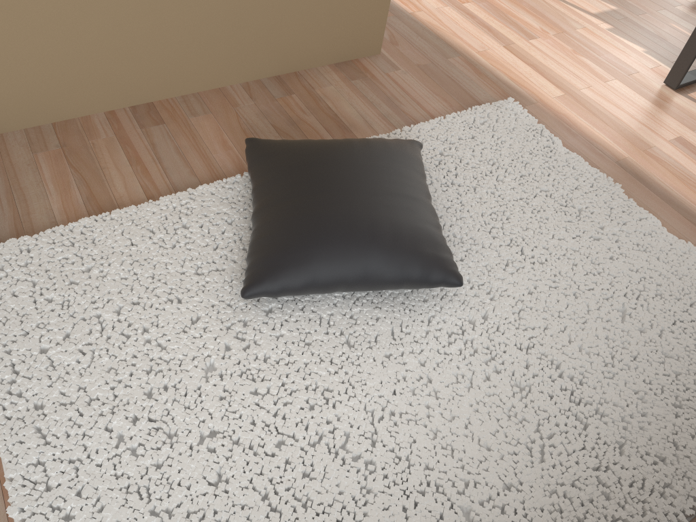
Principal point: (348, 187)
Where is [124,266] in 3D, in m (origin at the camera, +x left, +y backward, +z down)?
(0.59, -1.59, 0.21)

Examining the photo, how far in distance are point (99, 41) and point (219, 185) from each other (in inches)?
24.2

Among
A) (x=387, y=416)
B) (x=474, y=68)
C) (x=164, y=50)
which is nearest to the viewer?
(x=387, y=416)

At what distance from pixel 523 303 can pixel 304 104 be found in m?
1.10

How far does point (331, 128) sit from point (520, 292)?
91cm

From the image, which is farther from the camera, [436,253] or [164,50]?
[164,50]

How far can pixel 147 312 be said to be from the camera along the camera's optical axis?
1498 millimetres

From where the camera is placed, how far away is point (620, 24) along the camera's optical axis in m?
3.19

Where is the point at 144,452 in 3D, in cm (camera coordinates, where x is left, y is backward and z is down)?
(43, -126, 56)

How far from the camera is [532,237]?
1.88 metres

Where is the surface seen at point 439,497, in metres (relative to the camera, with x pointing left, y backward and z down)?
(-0.19, -1.27, 0.66)

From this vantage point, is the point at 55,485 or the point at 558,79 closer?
the point at 55,485

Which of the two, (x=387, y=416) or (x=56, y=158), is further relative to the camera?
(x=56, y=158)

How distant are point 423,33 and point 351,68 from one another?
512 millimetres

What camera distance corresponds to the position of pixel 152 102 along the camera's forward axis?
7.13ft

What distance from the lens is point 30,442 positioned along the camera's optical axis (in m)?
1.24

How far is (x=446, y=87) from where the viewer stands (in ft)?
8.24

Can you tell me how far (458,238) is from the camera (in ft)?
6.02

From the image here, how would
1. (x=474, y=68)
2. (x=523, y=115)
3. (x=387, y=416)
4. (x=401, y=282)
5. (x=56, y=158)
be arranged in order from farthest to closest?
(x=474, y=68), (x=523, y=115), (x=56, y=158), (x=401, y=282), (x=387, y=416)

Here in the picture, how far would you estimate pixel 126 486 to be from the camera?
3.97 ft

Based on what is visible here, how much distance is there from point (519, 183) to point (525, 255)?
1.13 ft

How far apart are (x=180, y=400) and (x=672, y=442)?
3.86 feet

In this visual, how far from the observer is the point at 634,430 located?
144 cm
